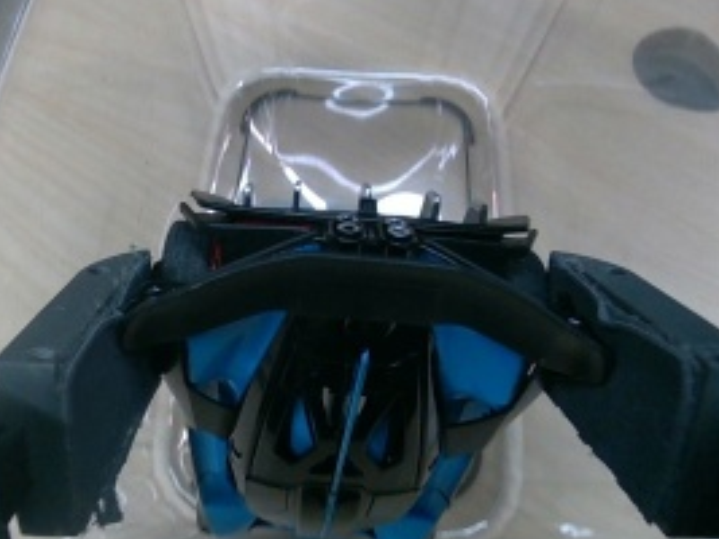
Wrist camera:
**quick q: the surface at 709,128 farther from cam than the surface at 480,518?**
yep

**What depth does the camera see the surface at 601,335 at? Answer in centimetres.**
8.3

**how far away is the surface at 356,265 from the camera in this shot
Answer in centimetres.**
7.5

**Depth to the surface at 289,90, please. Answer in centimetres.**
27.1

**How far are the surface at 709,128 and the surface at 601,335 from each other? Answer in centimetres.**
24.1

